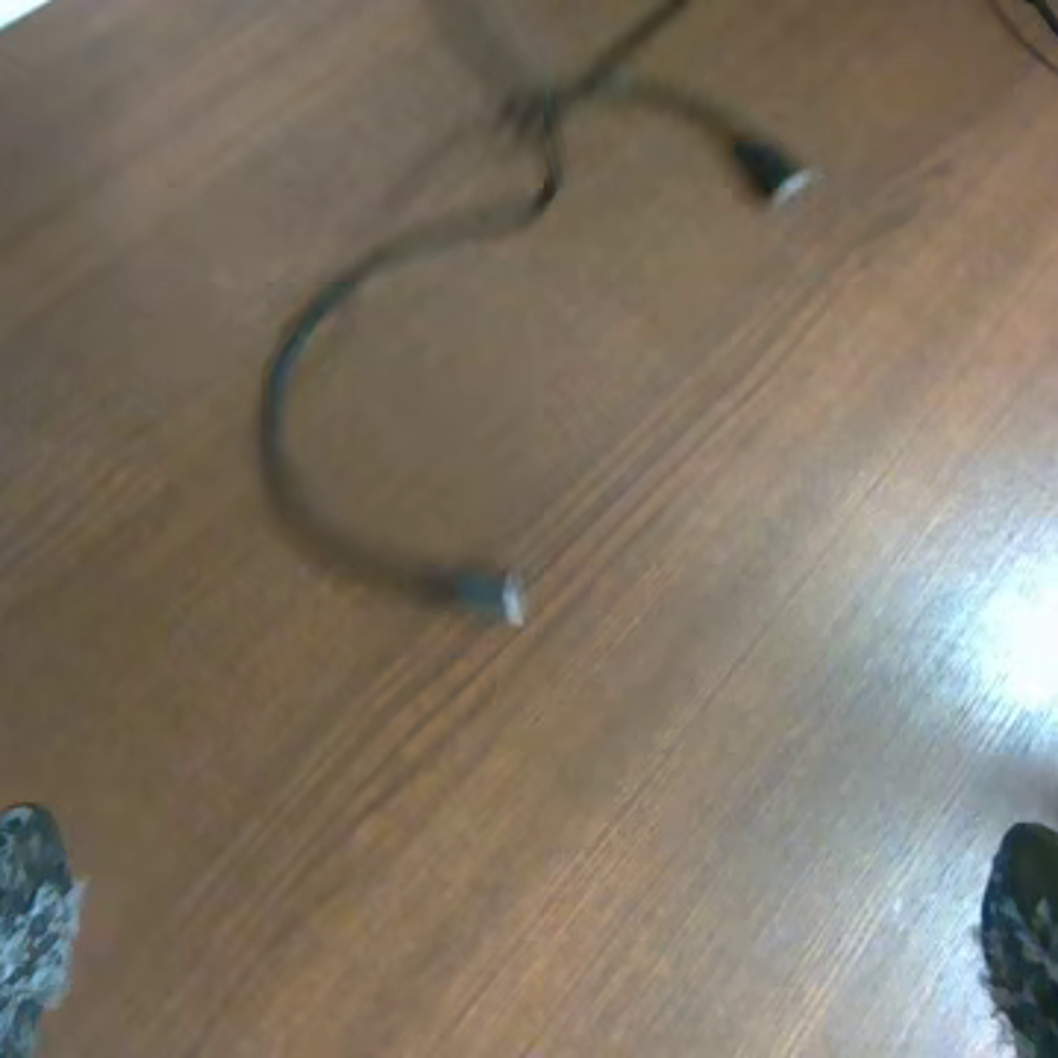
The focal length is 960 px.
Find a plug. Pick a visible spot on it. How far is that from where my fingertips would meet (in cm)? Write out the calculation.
Where the fingertips would meet: at (535, 868), depth ≈ 9.5 cm
Plug: at (783, 177), depth ≈ 52.0 cm
Forward = object depth − fingertip depth = 52.0 − 9.5 = 42.5 cm
Right of the fingertips ≈ 13.1 cm
Down from the fingertips ≈ -22.7 cm
Total distance = √(forward² + right² + down²) = √(42.5² + 13.1² + (-22.7)²) = 49.9 cm
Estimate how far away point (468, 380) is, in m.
0.445
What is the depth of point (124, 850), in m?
0.348
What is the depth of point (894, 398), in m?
0.473
